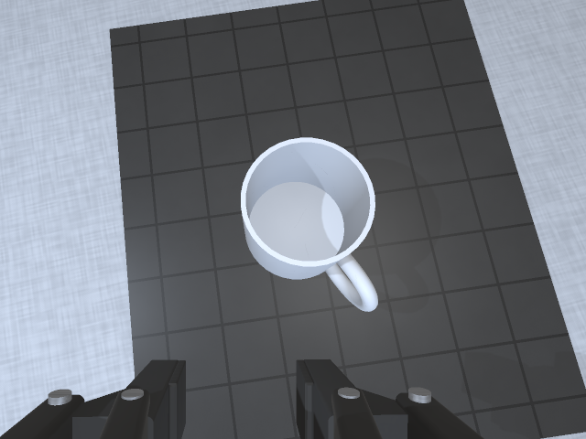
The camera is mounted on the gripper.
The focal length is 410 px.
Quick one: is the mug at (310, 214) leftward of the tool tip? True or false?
false
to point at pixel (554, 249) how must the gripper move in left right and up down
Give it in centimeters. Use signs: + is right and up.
23.7, 2.7
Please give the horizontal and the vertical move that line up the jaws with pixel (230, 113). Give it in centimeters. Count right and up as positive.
-0.9, 13.7
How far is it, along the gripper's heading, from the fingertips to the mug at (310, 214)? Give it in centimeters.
19.9
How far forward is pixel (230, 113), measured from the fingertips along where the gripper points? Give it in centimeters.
22.6
